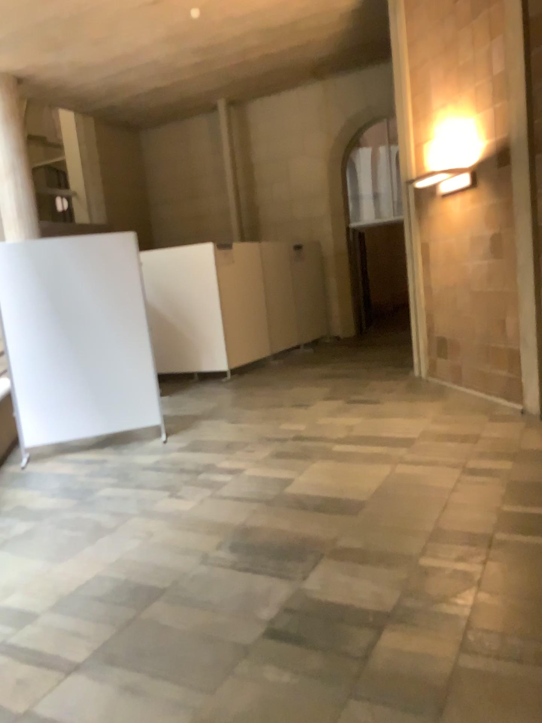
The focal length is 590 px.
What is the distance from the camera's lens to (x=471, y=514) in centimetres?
330

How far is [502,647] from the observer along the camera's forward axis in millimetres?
2186

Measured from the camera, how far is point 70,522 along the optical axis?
12.4ft

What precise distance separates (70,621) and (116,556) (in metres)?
0.60

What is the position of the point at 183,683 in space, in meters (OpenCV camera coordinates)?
(-0.32, 1.18, 2.15)

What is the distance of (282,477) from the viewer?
417 centimetres

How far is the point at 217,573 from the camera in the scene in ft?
9.60

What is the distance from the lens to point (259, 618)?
2.51m

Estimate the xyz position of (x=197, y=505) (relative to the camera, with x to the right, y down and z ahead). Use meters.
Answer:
(-0.48, 0.95, 3.82)

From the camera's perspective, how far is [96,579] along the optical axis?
2.99 m

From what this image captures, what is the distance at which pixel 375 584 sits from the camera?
2686 millimetres

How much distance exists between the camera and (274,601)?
2.62 m

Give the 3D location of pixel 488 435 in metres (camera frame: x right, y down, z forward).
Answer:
(1.68, 0.59, 4.57)

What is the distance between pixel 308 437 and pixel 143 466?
1.36 metres

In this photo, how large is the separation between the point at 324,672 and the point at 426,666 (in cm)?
37

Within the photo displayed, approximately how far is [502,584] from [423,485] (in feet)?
4.01
